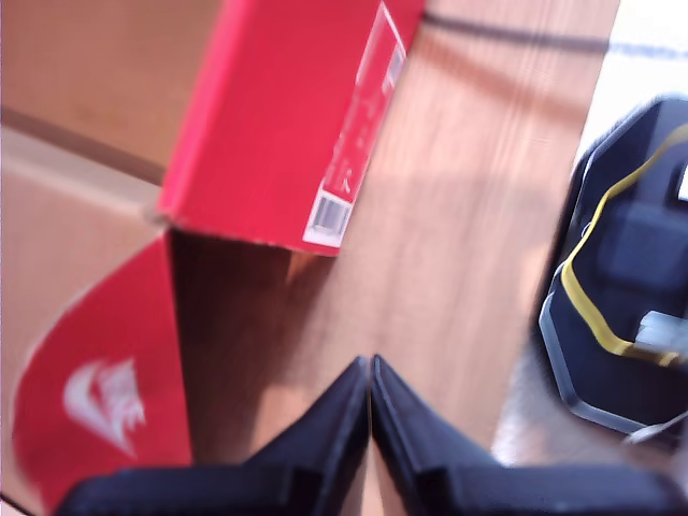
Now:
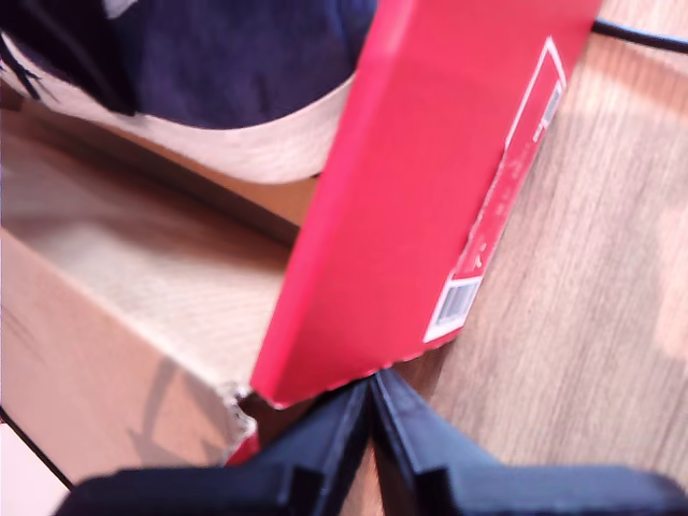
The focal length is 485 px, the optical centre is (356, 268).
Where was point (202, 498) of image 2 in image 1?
on the gripper
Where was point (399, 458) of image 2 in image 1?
on the gripper
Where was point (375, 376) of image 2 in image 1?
on the gripper
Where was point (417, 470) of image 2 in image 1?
on the gripper
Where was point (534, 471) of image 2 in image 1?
on the gripper
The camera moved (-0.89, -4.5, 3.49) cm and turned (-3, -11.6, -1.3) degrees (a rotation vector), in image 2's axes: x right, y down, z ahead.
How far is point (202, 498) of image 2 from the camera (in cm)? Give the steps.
Match in image 1: it moves with the camera, so can't triangulate
Depth ≈ 5.4 cm
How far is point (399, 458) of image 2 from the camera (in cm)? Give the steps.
Match in image 1: it moves with the camera, so can't triangulate
Depth ≈ 8.6 cm
